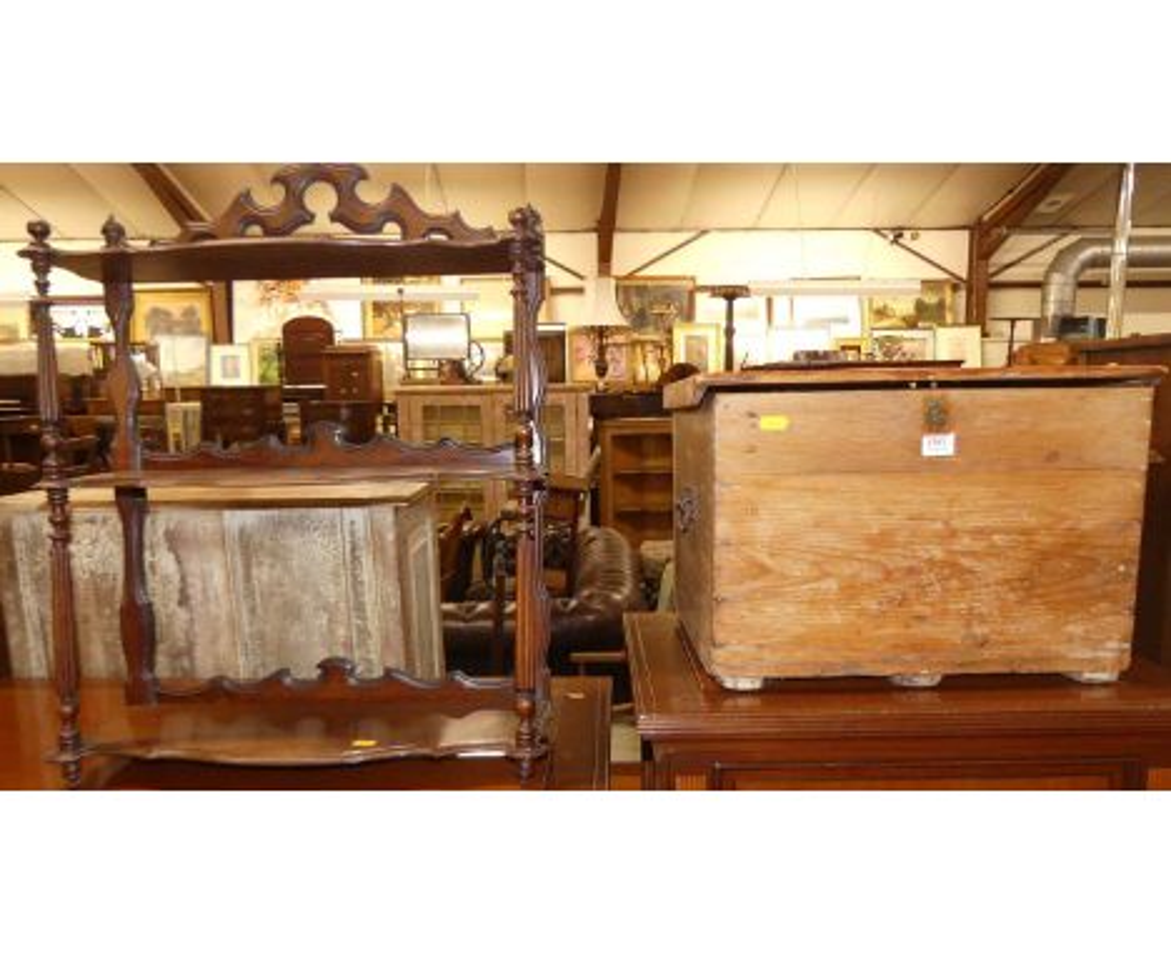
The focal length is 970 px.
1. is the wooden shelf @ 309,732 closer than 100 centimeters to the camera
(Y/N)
N
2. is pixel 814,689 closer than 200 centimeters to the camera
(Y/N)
Y
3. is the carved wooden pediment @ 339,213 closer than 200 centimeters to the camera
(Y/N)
Y
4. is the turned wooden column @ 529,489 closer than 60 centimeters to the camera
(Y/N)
N
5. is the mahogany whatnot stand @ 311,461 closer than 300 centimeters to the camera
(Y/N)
Y
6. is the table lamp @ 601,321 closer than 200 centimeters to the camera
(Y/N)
N
